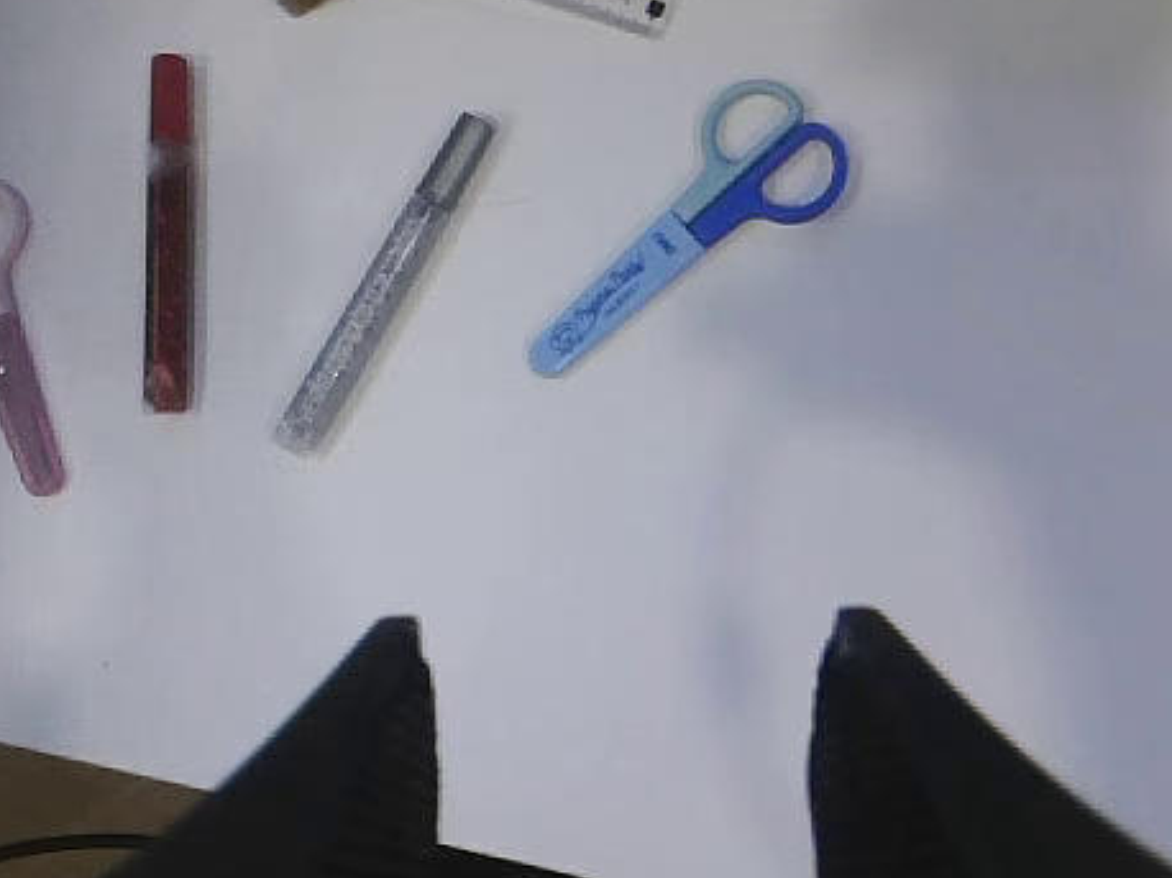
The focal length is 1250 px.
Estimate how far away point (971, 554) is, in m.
0.378
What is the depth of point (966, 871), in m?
0.079
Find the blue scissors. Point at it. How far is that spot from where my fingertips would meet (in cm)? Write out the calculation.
Where the fingertips would meet: at (617, 648), depth ≈ 12.1 cm
Blue scissors: at (722, 200), depth ≈ 40.4 cm
Forward = object depth − fingertip depth = 40.4 − 12.1 = 28.3 cm
Right of the fingertips ≈ 3.1 cm
Down from the fingertips ≈ -8.5 cm
Distance = √(forward² + right² + down²) = √(28.3² + 3.1² + (-8.5)²) = 29.7 cm
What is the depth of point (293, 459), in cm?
43.6
